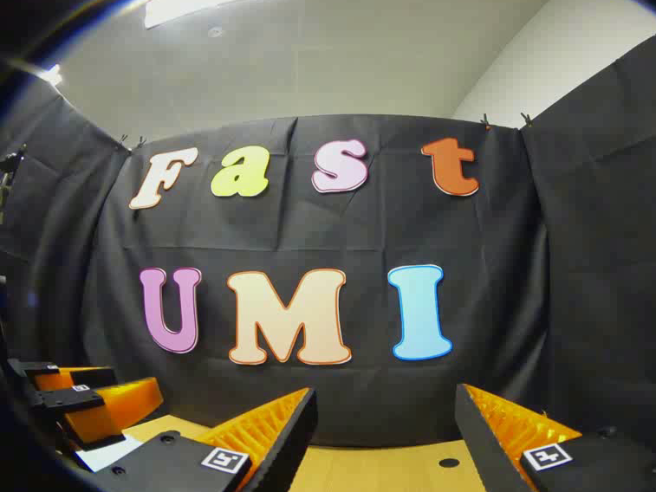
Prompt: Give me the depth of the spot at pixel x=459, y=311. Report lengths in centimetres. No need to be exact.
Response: About 71 centimeters.

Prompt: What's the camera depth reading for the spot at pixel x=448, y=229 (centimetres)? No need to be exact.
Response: About 81 centimeters.

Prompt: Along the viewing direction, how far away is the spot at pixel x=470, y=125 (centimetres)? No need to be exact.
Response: About 96 centimeters.

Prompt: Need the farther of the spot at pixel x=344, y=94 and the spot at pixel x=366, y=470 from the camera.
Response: The spot at pixel x=344, y=94.

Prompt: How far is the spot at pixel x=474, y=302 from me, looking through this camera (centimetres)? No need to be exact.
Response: About 71 centimeters.

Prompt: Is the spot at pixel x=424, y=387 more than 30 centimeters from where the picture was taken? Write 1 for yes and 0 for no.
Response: 1

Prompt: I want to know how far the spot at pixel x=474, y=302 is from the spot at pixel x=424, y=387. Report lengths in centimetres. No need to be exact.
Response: About 32 centimeters.

